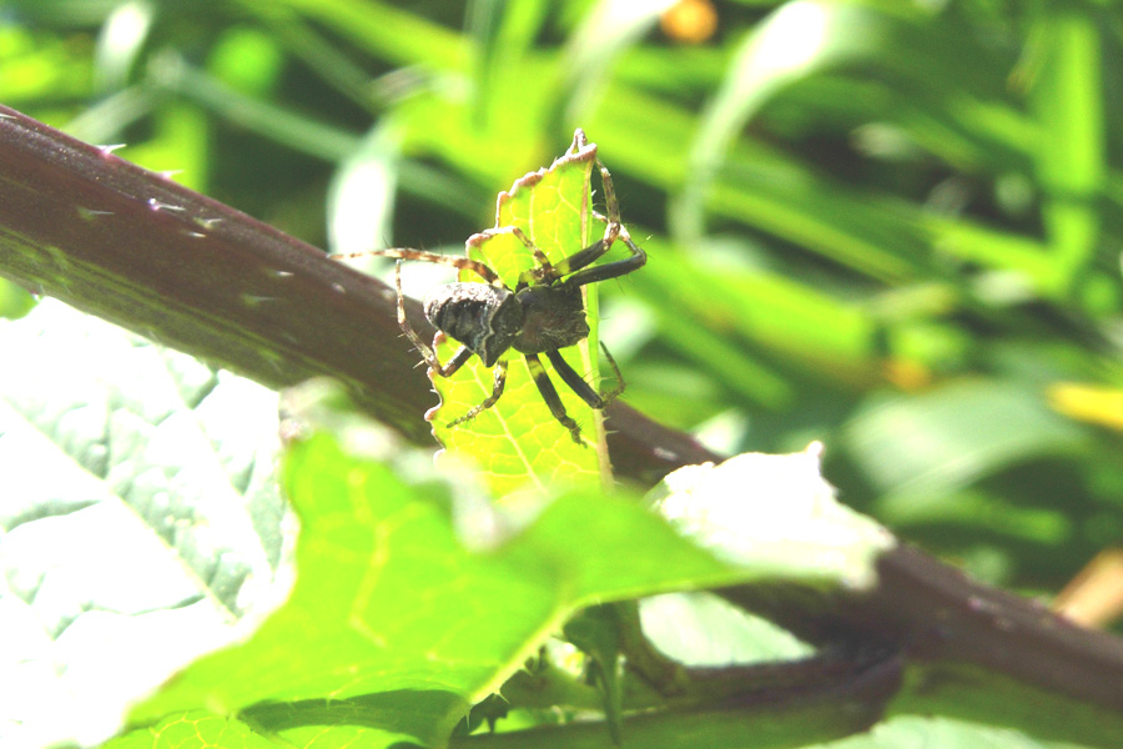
Give the 3D distance separating the spot at pixel 461,499 and the spider @ 522,312. Answer in centimetres. Number only.

5.9

How far is the spider from me, looking through this camera? Answer in centimetres. Number only.

13.0

Give me the range from the camera to the spot at pixel 896,578. Answer in centimetres. Number only.

10.7

How much farther from the camera is the spot at pixel 512,462 than the spot at pixel 461,499? Answer in centimetres. Number only.

2.1

